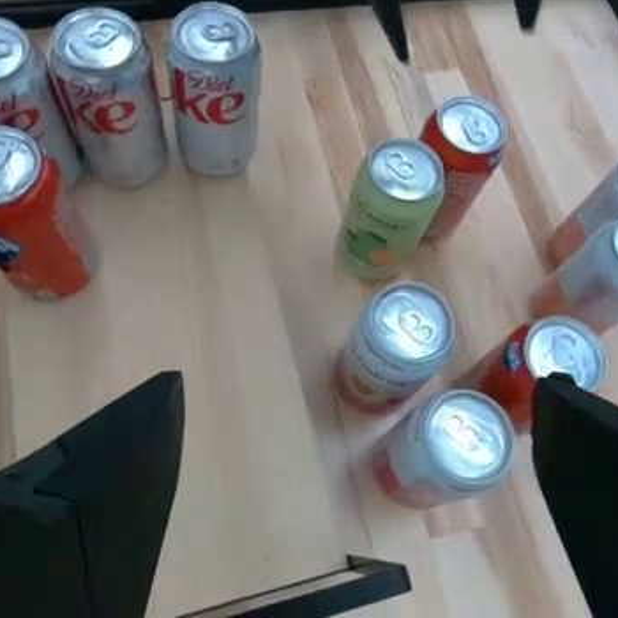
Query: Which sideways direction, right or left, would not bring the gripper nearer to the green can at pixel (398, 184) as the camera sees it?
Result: left
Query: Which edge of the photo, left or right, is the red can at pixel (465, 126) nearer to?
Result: right
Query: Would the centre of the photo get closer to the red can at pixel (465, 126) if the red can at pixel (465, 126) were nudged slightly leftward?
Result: yes
